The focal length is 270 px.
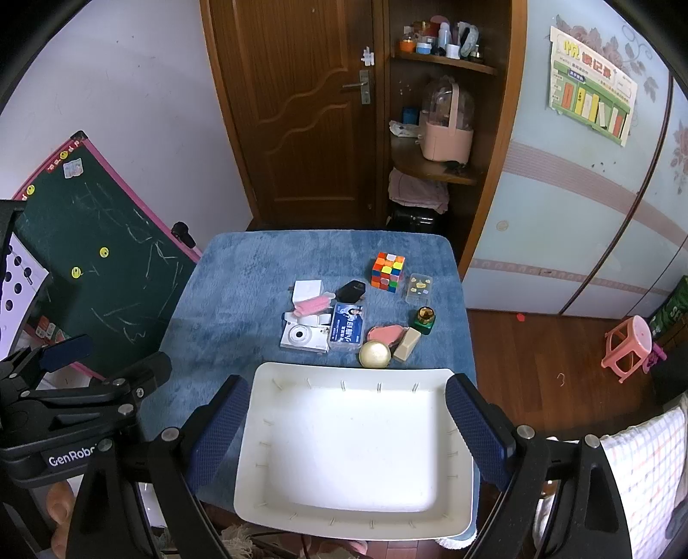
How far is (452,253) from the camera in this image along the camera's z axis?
600 mm

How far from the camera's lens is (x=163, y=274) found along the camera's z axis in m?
0.654

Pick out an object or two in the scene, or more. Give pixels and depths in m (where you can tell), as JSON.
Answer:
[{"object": "gold cap", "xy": [426, 318], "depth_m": 0.463}, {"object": "beige block", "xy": [406, 343], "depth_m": 0.432}, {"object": "white tray", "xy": [267, 473], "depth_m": 0.350}, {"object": "pale round ball", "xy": [375, 354], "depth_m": 0.438}, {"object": "colour cube", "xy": [388, 272], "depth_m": 0.507}, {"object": "small clear box", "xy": [418, 288]}]

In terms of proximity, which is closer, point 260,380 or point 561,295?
point 260,380

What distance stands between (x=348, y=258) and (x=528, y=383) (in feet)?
3.535

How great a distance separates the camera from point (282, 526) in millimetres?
246

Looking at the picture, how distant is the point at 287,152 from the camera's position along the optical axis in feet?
4.299

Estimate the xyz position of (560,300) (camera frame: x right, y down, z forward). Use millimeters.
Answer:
(1166, -18, 1111)

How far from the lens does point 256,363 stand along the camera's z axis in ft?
1.524

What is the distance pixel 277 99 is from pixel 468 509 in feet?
5.364

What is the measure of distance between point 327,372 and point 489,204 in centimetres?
76.0

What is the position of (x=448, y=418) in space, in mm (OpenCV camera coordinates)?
(164, 187, 385)

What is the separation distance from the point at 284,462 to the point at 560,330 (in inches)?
61.27

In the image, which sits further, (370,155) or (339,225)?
(339,225)

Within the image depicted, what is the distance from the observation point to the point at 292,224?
1.719 m

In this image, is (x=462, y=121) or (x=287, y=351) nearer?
(x=287, y=351)

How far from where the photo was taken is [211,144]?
1.068 m

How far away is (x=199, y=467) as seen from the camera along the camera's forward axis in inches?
2.60
